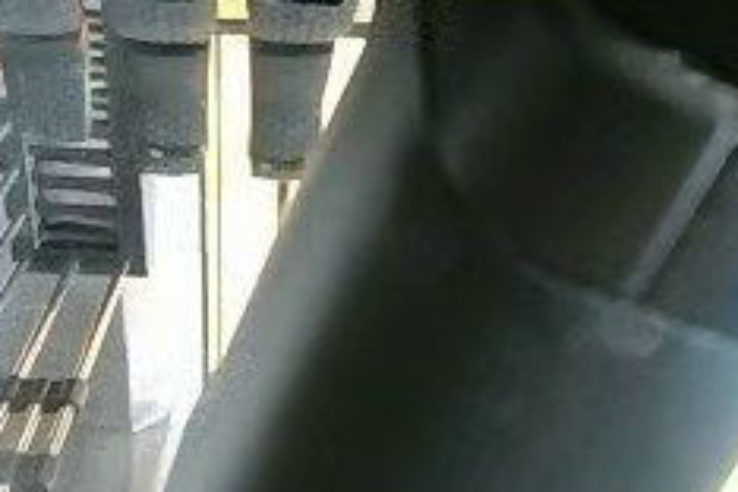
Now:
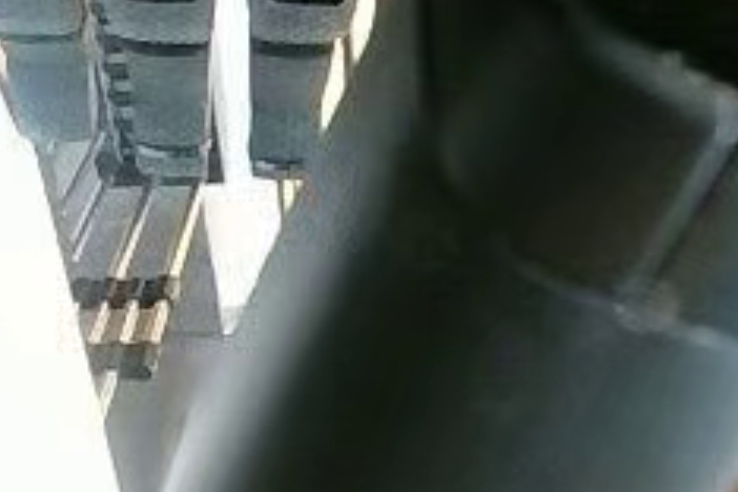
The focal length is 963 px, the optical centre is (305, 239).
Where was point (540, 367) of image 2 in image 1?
on the gripper
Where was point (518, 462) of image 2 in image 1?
on the gripper
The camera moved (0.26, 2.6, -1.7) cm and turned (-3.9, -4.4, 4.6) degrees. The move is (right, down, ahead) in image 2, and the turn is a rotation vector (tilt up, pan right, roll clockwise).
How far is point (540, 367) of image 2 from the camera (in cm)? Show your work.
Same point in image 1: it moves with the camera, so can't triangulate
Depth by eye ≈ 5.2 cm
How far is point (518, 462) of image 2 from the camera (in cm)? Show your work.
Same point in image 1: it moves with the camera, so can't triangulate
Depth by eye ≈ 5.5 cm
